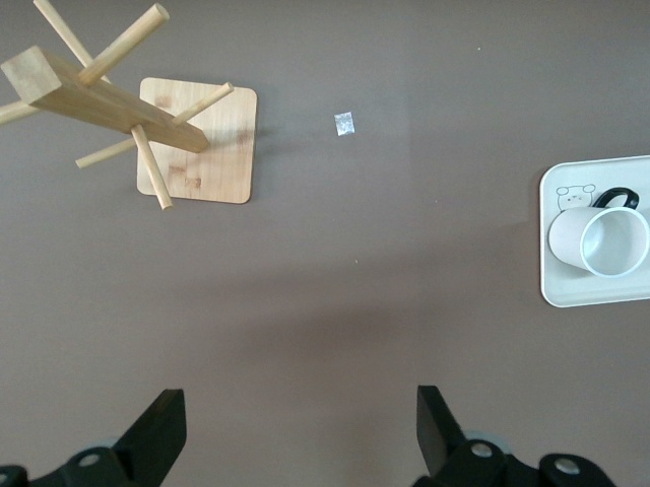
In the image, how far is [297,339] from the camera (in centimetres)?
60.4

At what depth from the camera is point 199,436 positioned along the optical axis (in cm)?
62.4

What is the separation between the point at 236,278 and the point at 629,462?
0.71m

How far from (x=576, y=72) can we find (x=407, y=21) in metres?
0.25

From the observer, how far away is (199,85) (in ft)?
1.77

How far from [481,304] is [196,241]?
0.44 m

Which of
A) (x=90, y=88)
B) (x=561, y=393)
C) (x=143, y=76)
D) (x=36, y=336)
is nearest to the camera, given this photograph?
(x=90, y=88)

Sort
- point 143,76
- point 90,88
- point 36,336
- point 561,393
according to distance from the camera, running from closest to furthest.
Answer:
point 90,88 → point 143,76 → point 36,336 → point 561,393

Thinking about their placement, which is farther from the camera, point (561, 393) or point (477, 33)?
point (561, 393)

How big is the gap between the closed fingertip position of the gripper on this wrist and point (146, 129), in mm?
303

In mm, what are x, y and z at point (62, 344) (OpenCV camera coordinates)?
(-405, 148, 594)

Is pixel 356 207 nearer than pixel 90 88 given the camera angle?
No

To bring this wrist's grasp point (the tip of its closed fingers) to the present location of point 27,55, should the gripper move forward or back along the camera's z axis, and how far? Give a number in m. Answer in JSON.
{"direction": "forward", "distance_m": 0.059}

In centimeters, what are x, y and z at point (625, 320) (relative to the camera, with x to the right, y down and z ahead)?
(46.9, 11.5, 61.6)

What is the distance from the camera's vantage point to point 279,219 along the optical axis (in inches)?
22.67

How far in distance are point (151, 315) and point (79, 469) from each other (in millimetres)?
535

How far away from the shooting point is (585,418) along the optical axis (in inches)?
25.16

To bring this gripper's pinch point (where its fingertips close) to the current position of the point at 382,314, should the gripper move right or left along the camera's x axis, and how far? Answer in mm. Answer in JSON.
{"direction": "right", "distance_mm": 93}

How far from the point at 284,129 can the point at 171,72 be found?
0.573 ft

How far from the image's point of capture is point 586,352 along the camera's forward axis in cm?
62.2

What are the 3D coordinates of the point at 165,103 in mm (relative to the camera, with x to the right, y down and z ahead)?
(-226, -199, 540)

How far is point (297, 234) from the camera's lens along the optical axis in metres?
0.58

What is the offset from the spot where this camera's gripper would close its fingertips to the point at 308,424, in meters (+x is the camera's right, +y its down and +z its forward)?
(-0.022, 0.221, 0.462)

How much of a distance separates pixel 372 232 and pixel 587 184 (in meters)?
0.33

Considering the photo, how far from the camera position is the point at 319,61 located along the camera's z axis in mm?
545

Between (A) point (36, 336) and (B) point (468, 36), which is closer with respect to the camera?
(B) point (468, 36)

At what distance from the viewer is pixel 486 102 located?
0.56 m
